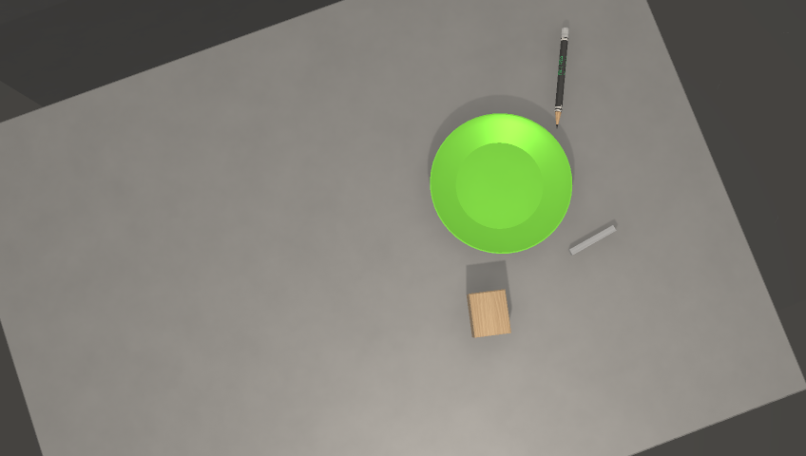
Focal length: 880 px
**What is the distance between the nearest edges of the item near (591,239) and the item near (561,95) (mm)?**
150 mm.

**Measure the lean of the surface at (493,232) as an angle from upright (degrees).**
64°.

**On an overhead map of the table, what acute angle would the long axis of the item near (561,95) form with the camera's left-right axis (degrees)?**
84°.

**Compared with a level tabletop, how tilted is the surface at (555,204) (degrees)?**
31°.

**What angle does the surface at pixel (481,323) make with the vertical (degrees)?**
90°.

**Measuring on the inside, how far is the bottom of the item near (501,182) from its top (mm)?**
21 mm.

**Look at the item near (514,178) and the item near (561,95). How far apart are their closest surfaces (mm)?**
25 mm.

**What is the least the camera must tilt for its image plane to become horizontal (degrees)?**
7°.

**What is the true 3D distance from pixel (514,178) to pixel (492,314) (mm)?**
194 mm.

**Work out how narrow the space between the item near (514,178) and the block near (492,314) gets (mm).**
47 mm.

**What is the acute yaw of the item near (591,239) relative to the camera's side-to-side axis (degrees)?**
29°.

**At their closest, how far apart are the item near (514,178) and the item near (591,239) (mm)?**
35 mm.

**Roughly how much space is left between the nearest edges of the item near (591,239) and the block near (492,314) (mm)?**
105 mm.

